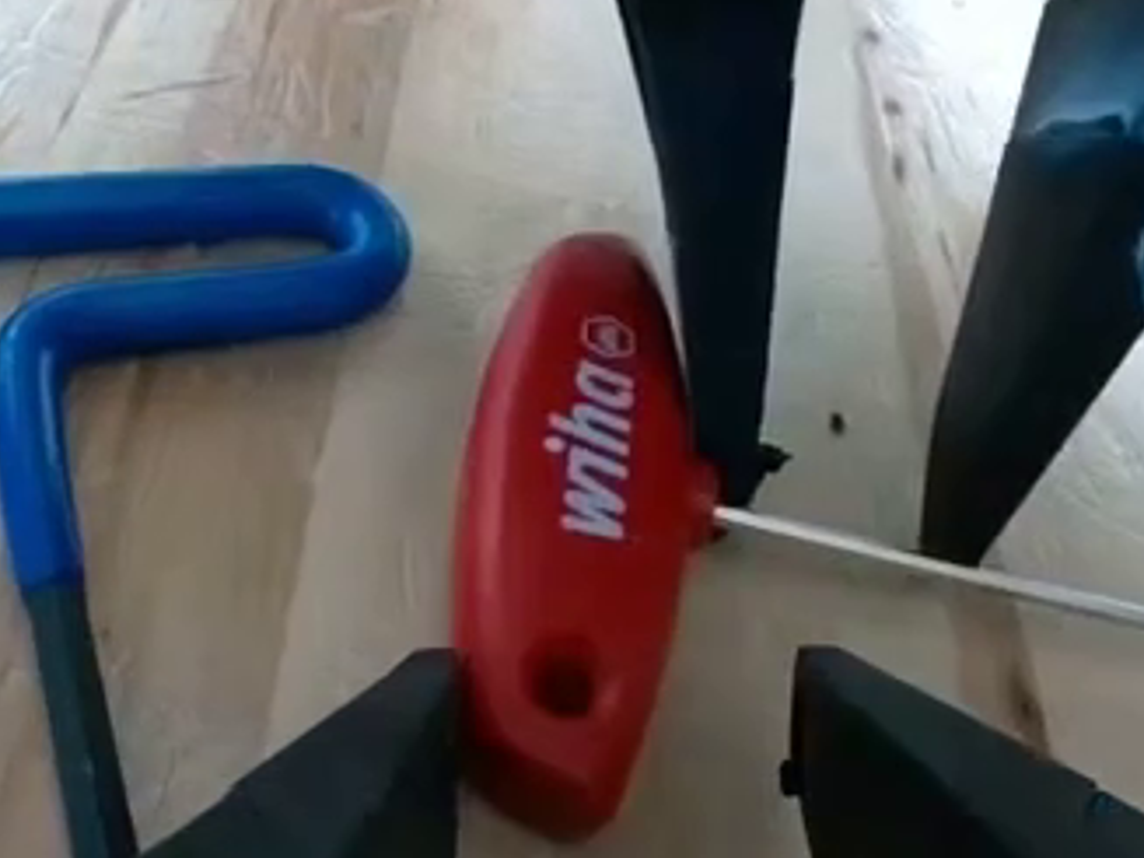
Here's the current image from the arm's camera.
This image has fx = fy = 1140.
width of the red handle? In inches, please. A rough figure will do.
1 inch

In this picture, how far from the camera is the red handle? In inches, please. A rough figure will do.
4 inches

